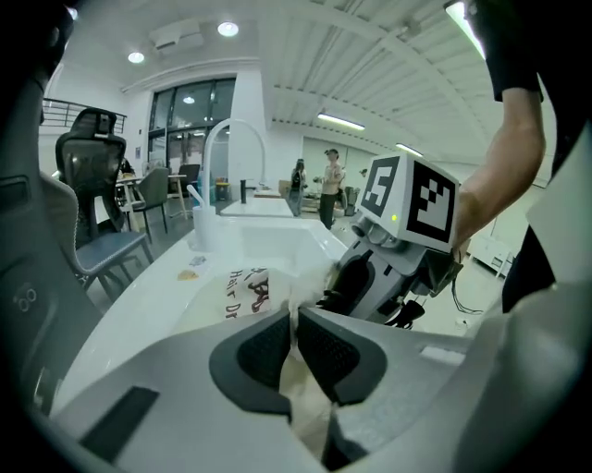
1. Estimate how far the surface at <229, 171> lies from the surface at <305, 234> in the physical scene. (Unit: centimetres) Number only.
439.3
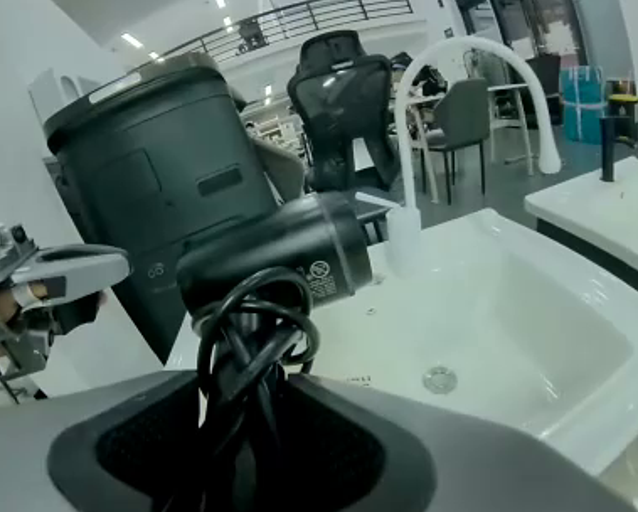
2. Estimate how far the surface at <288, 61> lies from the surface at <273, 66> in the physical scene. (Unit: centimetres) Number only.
33.6
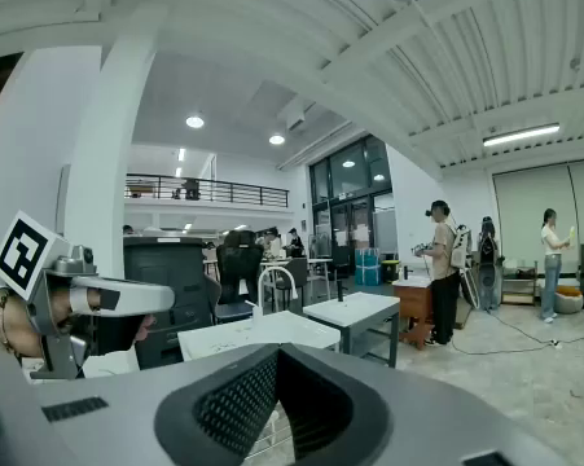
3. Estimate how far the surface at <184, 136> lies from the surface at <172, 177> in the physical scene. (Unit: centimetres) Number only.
137.4
